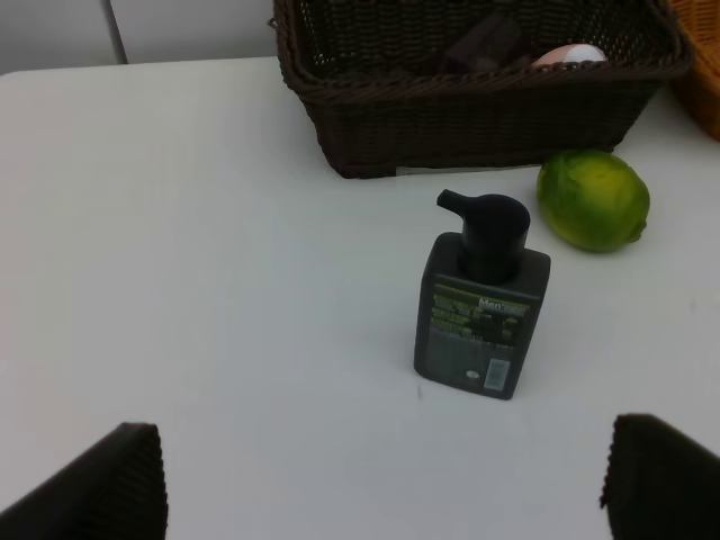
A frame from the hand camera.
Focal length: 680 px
**Question:** Holding the gripper in place, does the dark bottle at [484, 281] have to shift left to align with it horizontally?
**Answer:** yes

**Question:** In image coordinates, is the end effector's position left of the lime at [593, 199]?
**Answer:** yes

**Question:** To head to the lime at [593, 199], should the dark bottle at [484, 281] move down or up in the image?
**Answer:** up

**Question:** Can you tell me whether moving the gripper 51 centimetres forward would leave its fingertips short of the dark bottle at [484, 281]?
**Answer:** no

